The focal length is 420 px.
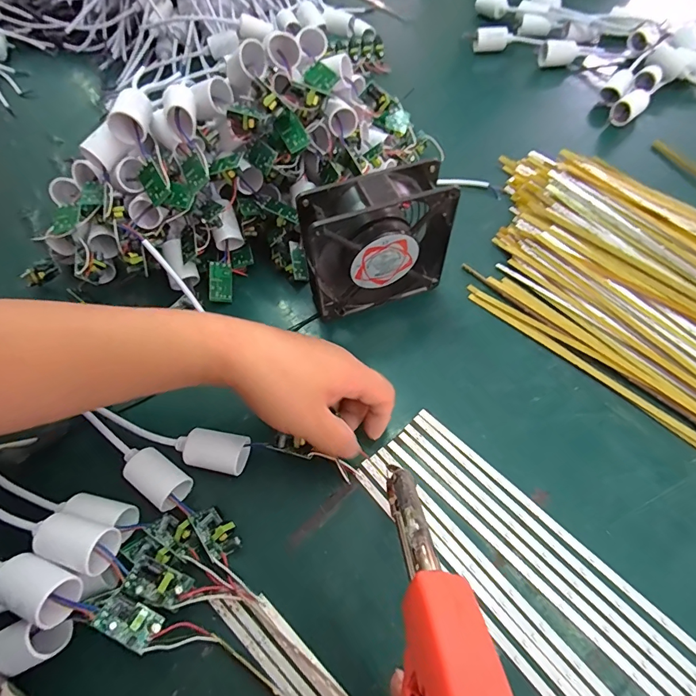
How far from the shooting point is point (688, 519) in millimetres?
296

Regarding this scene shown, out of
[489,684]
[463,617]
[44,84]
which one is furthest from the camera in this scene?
[44,84]

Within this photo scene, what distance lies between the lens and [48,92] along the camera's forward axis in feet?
2.119

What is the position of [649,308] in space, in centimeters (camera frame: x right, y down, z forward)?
(26.7, -3.5, 37.1)

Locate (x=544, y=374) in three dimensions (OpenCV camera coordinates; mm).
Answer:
(169, 23, 359)

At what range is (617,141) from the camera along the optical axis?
545 mm

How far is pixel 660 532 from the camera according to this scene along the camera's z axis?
0.955ft

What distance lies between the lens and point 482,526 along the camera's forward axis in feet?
0.987

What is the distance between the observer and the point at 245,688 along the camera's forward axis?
0.843ft

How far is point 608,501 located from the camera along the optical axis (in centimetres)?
30.5

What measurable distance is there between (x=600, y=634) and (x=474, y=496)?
10.7cm

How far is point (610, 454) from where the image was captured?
1.061ft

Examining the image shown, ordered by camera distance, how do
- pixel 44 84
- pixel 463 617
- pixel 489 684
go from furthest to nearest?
pixel 44 84 > pixel 463 617 > pixel 489 684

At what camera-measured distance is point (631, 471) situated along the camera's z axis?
0.316 m

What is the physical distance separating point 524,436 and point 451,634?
0.657 feet

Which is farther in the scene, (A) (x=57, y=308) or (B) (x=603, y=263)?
(B) (x=603, y=263)

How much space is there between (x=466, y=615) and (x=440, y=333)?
0.825 ft

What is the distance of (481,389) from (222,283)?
261 millimetres

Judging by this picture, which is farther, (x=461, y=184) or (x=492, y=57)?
(x=492, y=57)

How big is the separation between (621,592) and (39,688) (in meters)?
0.369

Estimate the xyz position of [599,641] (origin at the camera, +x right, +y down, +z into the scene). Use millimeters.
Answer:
(159, 185, 263)

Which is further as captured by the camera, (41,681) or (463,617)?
(41,681)

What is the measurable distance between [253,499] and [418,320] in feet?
0.695
